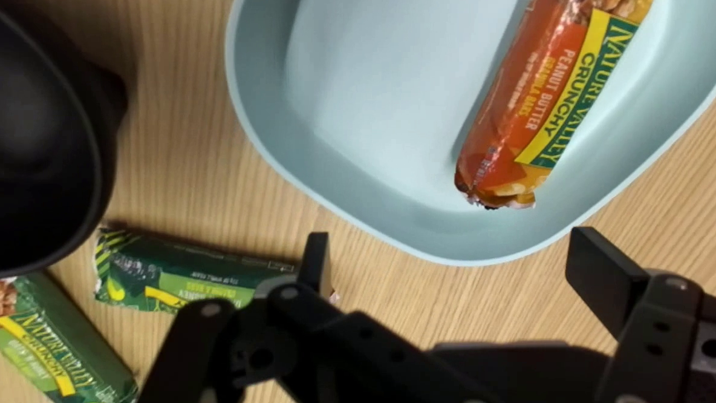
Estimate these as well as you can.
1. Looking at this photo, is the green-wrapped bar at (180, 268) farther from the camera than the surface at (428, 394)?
Yes.
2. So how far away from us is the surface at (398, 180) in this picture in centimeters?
23.2 centimetres.
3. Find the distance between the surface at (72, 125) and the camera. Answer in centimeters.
20.2 centimetres.
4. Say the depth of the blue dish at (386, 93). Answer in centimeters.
20.9 centimetres.
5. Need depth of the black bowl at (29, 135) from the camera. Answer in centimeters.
20.3 centimetres.
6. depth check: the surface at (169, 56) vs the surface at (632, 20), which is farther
The surface at (169, 56).
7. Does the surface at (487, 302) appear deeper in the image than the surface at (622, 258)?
Yes.
